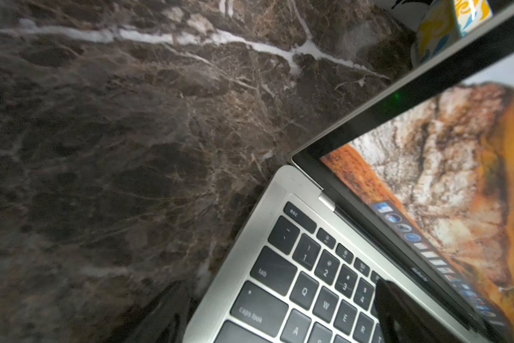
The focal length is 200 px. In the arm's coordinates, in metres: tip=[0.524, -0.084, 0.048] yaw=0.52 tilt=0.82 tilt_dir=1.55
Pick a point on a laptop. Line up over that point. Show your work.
Laptop: at (426, 197)
Spot straight below the gripper: (265, 278)
Gap right in the image: about 0.068 m
Gap up in the image: about 0.041 m
Image right, in the arm's axes = (cos(yaw), sin(yaw)) = (cos(0.52), sin(0.52)) = (0.868, 0.497)
Image up, in the arm's axes = (-sin(yaw), cos(yaw)) = (-0.497, 0.868)
Move = gap right * image right + gap up * image up = 0.068 * (0.868, 0.497) + 0.041 * (-0.497, 0.868) = (0.039, 0.069) m
New position = tip + move = (0.524, -0.084) + (0.039, 0.069) = (0.563, -0.015) m
Length of the move = sqrt(0.039^2 + 0.069^2) = 0.079 m
Lined up before the move (within 0.02 m)? 0.079 >= 0.02, so no
